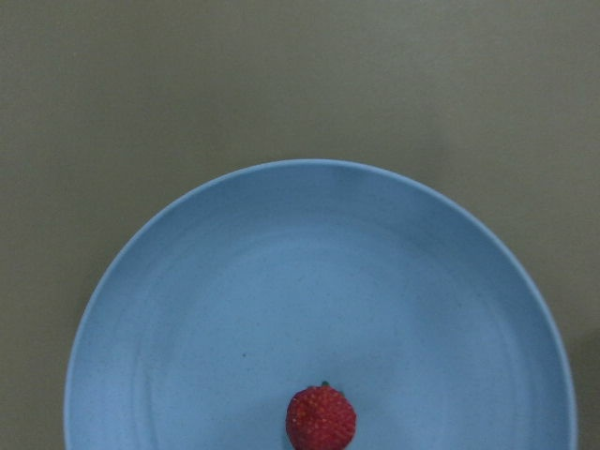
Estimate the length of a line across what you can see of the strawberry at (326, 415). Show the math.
Real size: about 3.3 cm
Edge pixels: (287, 415), (355, 415)
Apparent size = 355 - 287 = 68 px
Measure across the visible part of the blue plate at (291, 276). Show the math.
Real size: about 20.4 cm
Edge pixels: (88, 305), (544, 305)
Apparent size = 544 - 88 = 456 px
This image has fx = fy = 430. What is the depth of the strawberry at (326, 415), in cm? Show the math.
Distance from the camera = focal length * real size / apparent size = 430 * 3.3 / 68 = 20.9 cm
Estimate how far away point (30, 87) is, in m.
0.253
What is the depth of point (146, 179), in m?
0.239
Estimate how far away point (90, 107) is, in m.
0.247
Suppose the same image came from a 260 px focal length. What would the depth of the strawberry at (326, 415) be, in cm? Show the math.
Distance from the camera = focal length * real size / apparent size = 260 * 3.3 / 68 = 12.6 cm
